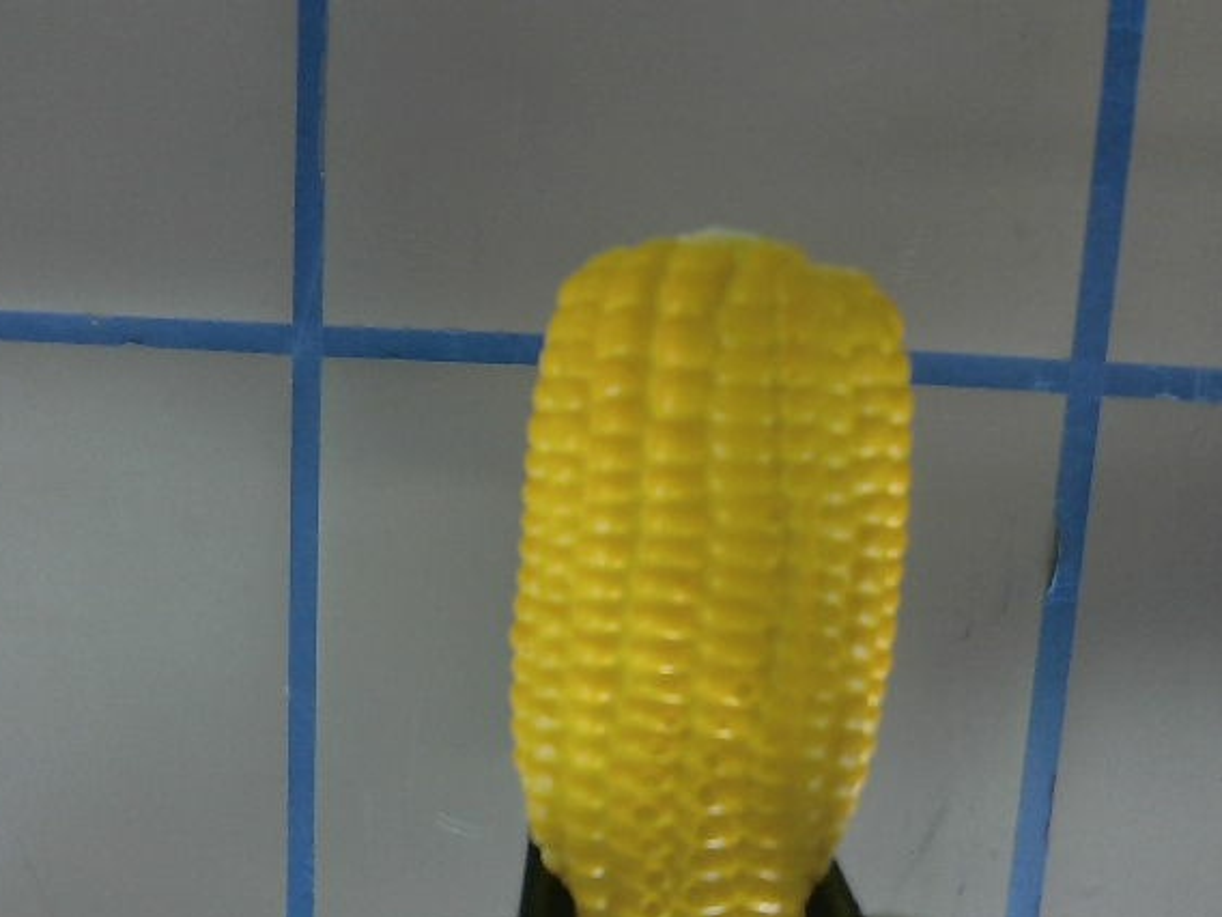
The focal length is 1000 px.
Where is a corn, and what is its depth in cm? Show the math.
Position in the image: (713, 528)
Edges: (515, 621), (891, 652)
Size in pixels = √((891 - 515)² + (652 - 621)²) = 377 px
Real size ≈ 4.8 cm
Distance from the camera = focal length × real size / size in pixels = 1000 × 4.8 / 377 = 12.7 cm
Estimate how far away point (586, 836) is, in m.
0.124
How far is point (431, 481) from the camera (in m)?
0.320
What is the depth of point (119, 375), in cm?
32.8
